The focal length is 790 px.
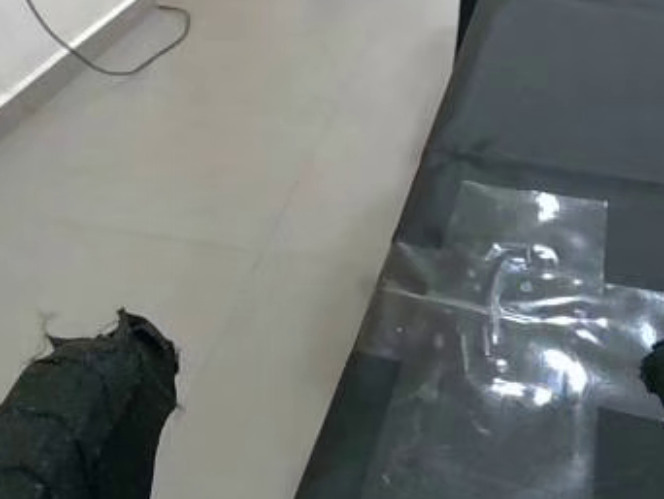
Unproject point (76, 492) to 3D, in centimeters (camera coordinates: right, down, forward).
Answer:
(-2.3, 2.2, 7.3)

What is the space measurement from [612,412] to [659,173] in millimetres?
145

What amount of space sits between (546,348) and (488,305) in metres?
0.026

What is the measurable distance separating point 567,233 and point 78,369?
252mm

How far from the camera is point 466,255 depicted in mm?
295

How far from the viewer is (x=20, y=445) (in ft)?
0.235

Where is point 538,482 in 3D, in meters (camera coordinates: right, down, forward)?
(0.058, 0.065, 0.219)

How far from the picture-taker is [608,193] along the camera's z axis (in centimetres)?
33.0

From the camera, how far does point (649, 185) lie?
33.6 cm

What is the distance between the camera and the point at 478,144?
0.361 meters

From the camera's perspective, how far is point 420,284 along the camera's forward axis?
0.281m

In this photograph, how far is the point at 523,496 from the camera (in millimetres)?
216

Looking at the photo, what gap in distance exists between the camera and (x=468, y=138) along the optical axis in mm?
364

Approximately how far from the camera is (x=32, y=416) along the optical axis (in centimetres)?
7.7

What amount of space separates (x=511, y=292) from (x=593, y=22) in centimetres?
26.2

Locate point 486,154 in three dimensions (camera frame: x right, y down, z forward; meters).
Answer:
(0.070, -0.043, 0.354)

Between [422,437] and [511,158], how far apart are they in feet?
0.539
